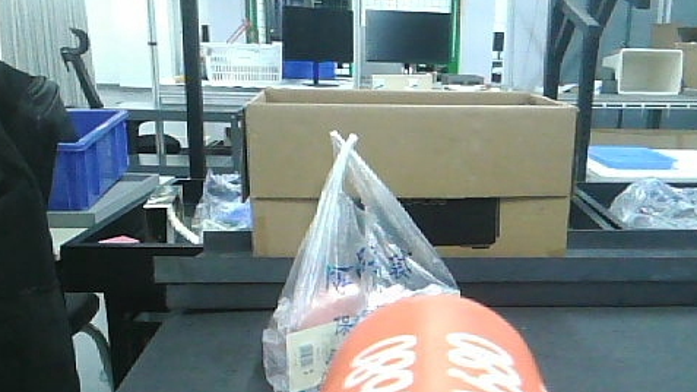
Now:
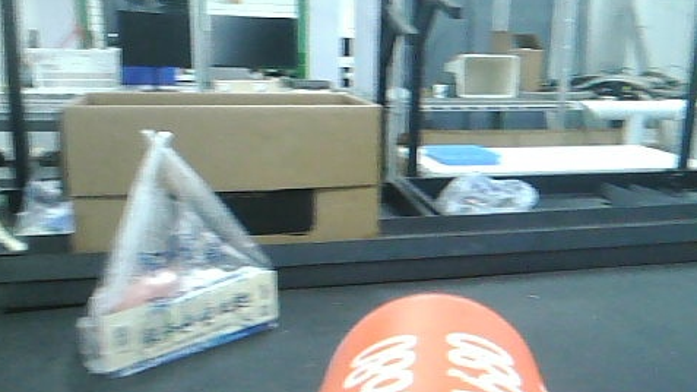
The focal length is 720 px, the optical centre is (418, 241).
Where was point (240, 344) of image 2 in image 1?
hidden
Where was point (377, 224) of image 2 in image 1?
[565, 239]
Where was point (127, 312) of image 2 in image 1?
[313, 330]
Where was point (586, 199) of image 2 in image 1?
out of view
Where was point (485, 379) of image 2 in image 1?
moved
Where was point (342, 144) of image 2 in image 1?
[533, 149]
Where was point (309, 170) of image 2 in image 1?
[494, 177]
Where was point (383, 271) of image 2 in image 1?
[570, 292]
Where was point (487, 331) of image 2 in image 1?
moved
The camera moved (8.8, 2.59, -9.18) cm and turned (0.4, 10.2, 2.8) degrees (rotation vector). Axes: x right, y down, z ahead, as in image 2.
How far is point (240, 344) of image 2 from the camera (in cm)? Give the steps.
In image 1: hidden, so can't triangulate
Estimated depth ~ 91.1 cm
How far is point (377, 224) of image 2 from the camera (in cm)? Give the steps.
In image 1: (565, 239)
Lens distortion: small
Corrected for the turn = (565, 239) rotated by (-0.4, -10.2, -2.8) degrees = (435, 240)
Disparity in x = 435 - 377 = 58 px
Pixels from centre = 435 - 418 = 17 px
Depth = (focal length * move right - pixels from centre * move ahead) / disparity = (720 * 8.8 - 17 * (-9.18)) / 58 = (6336 - (-156.06)) / 58 = 6492.06 / 58 = 111.9 cm
